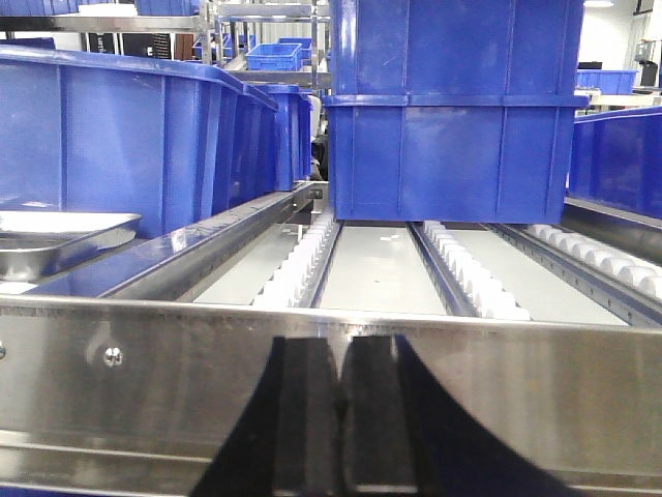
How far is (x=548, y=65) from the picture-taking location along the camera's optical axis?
0.684 metres

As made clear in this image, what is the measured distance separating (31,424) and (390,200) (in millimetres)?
584

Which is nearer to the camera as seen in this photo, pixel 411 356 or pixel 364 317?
pixel 411 356

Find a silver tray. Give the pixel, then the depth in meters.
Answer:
(51, 235), 0.461 meters

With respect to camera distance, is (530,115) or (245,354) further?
(530,115)

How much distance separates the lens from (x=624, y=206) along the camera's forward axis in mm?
757

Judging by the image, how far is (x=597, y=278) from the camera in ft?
1.642

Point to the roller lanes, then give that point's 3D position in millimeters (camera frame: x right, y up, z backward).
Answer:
(470, 275), at (119, -37, -439)

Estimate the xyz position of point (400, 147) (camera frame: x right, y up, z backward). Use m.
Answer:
(0.100, 0.122, -0.734)

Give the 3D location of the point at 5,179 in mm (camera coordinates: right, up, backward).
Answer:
(-335, 55, -528)

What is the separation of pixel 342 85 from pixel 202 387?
0.569 m

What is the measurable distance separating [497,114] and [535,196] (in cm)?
13.1

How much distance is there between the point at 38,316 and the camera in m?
0.231

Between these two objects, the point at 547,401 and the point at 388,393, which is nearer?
the point at 388,393

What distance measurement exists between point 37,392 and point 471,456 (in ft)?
0.749

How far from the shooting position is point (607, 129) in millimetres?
803

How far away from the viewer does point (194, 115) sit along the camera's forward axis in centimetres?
50.0

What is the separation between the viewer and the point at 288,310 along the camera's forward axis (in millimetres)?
231

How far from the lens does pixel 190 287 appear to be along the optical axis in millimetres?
372
